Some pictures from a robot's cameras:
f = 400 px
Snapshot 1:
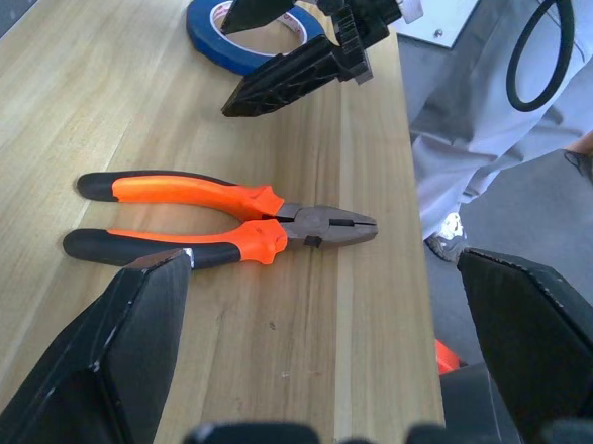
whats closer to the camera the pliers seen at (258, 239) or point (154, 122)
pliers seen at (258, 239)
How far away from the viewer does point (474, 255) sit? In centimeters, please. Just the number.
9.6
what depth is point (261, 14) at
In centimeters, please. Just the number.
24.2
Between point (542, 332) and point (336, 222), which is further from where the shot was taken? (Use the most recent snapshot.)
point (336, 222)
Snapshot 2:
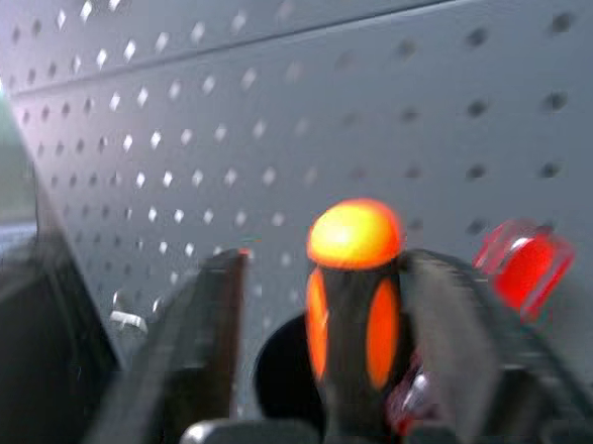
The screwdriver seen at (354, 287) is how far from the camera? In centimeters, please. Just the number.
9.6
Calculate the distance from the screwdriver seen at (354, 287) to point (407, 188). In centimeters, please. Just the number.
9.5
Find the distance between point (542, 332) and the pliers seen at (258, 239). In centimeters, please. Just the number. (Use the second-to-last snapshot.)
14.7
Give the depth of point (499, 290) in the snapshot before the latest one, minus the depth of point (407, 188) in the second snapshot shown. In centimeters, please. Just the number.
-9.5
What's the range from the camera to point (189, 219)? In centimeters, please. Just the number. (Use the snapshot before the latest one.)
22.1
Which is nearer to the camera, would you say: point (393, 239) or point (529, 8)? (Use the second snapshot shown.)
point (393, 239)
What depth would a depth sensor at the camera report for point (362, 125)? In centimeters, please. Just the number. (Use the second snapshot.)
17.7
